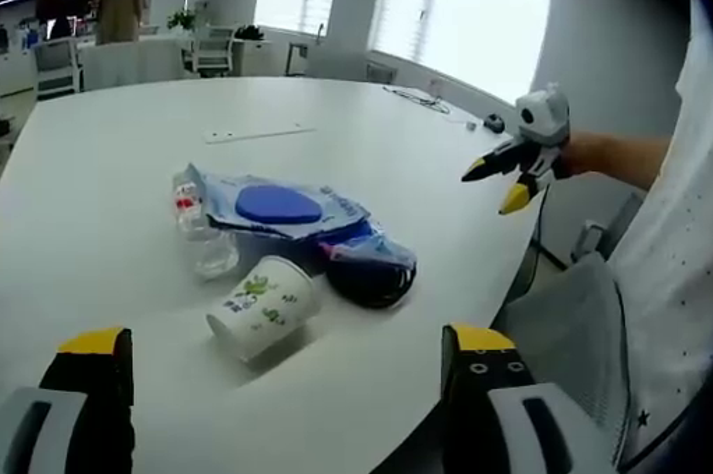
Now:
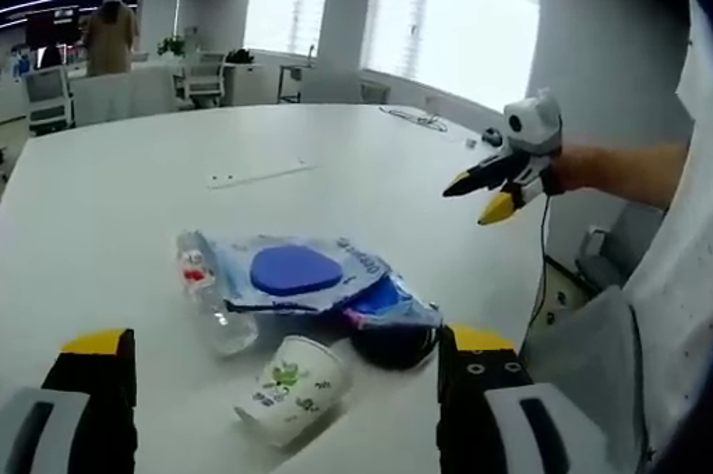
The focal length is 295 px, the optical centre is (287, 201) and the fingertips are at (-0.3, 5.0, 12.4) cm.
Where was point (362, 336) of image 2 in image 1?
[335, 268]
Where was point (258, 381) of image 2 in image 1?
[231, 292]
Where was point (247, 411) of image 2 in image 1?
[217, 318]
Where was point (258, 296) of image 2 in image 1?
[240, 220]
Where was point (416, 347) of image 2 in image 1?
[389, 287]
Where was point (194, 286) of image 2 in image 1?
[184, 214]
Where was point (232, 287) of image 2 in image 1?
[217, 210]
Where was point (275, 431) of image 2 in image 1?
[243, 342]
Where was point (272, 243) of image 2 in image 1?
[258, 182]
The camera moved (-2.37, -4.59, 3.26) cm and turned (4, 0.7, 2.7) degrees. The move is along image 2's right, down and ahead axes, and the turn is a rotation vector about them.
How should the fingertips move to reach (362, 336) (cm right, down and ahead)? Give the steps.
Same point in image 1: (335, 268)
Lens distortion: too large to triangulate
Depth ≈ 28.6 cm
Right of the camera ≈ 8.1 cm
Down from the camera ≈ 14.5 cm
Offset = (right, down, depth) − fingertips = (8.1, 14.5, 28.6) − (-0.3, 5.0, 12.4) = (8.4, 9.5, 16.2) cm
Would closing now pinch that exact spot? no
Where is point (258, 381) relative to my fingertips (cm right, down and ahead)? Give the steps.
Same point in image 1: (231, 292)
Lens distortion: too large to triangulate
Depth ≈ 20.2 cm
Right of the camera ≈ -2.3 cm
Down from the camera ≈ 14.3 cm
Offset = (right, down, depth) − fingertips = (-2.3, 14.3, 20.2) − (-0.3, 5.0, 12.4) = (-2.0, 9.3, 7.8) cm
Would closing now pinch that exact spot? no
